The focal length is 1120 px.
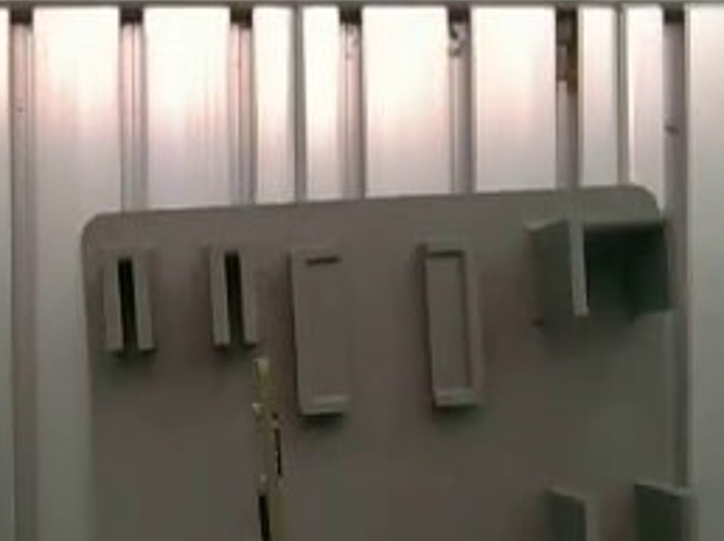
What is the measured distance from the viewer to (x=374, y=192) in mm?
412

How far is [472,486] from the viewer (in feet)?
1.314

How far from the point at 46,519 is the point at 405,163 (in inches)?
7.22

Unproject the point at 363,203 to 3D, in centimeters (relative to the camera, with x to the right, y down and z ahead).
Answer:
(0.0, -2.3, 40.4)

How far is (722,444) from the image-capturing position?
1.389 ft

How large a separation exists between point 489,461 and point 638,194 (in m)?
0.111

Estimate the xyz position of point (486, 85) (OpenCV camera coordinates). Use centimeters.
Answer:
(4.4, -6.7, 42.2)

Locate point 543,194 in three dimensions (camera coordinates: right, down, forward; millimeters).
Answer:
(64, -26, 416)

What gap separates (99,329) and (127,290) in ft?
0.068

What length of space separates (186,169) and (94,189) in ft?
0.112

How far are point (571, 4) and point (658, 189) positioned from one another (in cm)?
7.5

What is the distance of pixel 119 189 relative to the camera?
399 mm

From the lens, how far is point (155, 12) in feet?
1.337

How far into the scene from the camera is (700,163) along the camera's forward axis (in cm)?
43.2

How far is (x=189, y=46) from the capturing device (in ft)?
1.340

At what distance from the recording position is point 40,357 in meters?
0.389

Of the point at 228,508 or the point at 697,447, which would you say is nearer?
the point at 228,508

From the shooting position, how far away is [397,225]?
1.328 feet

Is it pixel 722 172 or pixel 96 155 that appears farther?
pixel 722 172

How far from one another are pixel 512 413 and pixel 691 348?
7.3 centimetres
